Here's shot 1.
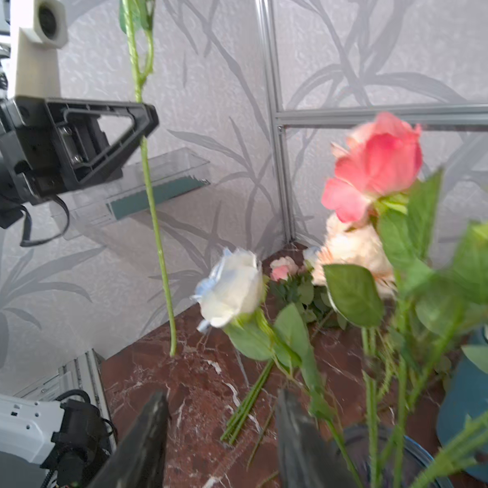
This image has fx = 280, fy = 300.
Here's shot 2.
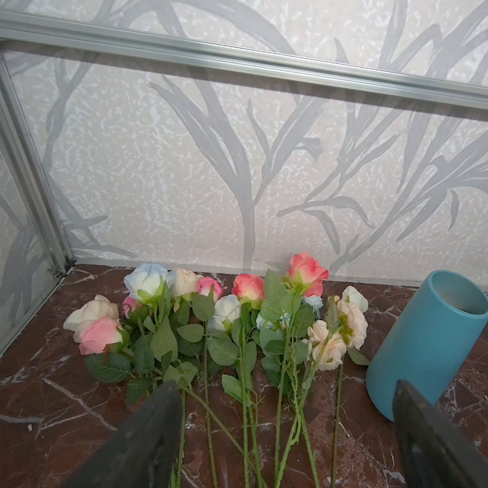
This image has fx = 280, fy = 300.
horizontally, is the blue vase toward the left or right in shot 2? Right.
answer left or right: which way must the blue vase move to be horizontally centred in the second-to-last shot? Left.
